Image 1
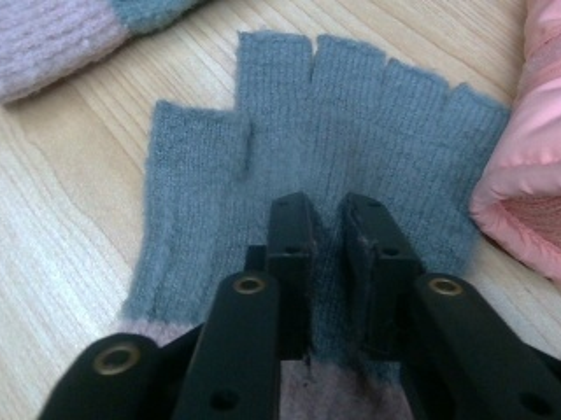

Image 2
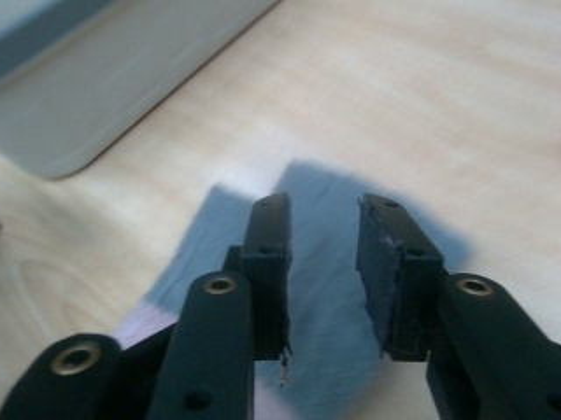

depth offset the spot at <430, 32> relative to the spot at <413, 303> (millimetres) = 187
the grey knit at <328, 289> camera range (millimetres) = 167
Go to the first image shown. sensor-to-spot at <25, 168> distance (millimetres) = 125
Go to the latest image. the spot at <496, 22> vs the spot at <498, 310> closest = spot at <498, 310>
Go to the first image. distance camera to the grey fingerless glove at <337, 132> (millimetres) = 103
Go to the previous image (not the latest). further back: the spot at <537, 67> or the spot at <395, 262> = spot at <537, 67>
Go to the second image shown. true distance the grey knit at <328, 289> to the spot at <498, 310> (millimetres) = 106
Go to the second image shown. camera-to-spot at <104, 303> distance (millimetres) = 188
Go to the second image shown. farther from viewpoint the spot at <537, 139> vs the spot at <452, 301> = spot at <537, 139>
